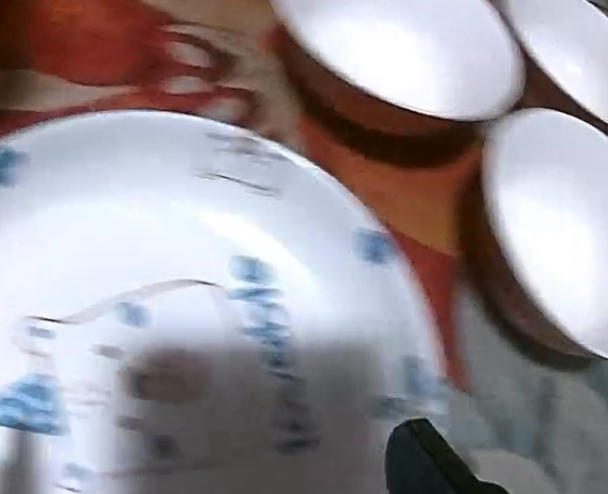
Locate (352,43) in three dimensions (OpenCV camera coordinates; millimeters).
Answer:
(26, -96, 264)

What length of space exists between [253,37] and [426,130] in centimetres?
10.0

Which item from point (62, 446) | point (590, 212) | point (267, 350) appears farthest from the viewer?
point (590, 212)

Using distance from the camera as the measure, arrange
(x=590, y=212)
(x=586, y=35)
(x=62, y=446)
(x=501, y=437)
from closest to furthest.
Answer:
1. (x=62, y=446)
2. (x=501, y=437)
3. (x=590, y=212)
4. (x=586, y=35)

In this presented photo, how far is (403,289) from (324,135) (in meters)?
0.095

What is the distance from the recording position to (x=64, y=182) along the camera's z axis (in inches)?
7.31

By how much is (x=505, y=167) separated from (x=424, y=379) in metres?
0.097

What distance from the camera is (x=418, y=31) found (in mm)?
268

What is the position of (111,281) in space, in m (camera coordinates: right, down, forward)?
(-0.066, 0.012, 0.190)

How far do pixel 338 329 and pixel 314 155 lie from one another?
0.083 m

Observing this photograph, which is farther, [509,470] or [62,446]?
[509,470]

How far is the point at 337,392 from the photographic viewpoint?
0.637 feet

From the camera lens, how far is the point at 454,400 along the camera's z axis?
0.719 feet

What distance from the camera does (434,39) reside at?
0.267 m

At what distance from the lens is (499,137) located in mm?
216

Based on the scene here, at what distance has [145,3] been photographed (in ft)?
0.870

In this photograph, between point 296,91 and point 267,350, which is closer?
point 267,350

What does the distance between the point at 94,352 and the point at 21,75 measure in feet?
0.447

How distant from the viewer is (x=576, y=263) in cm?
24.5

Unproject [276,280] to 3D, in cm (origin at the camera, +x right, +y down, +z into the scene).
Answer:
(-1.0, 1.2, 20.7)

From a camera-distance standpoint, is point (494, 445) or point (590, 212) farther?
point (590, 212)

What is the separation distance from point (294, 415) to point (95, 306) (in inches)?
3.05

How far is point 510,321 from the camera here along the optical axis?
0.795 ft
